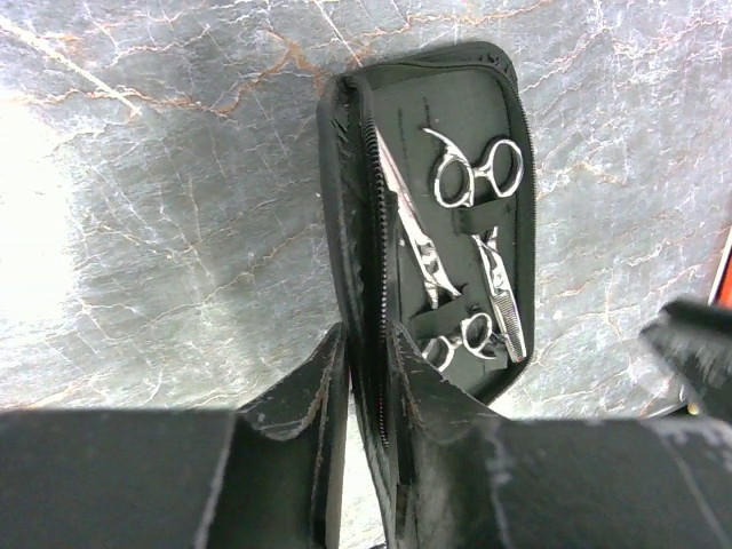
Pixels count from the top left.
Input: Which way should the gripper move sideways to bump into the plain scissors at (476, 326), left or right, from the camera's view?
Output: right
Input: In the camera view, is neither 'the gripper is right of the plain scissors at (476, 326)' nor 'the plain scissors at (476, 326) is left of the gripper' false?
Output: no
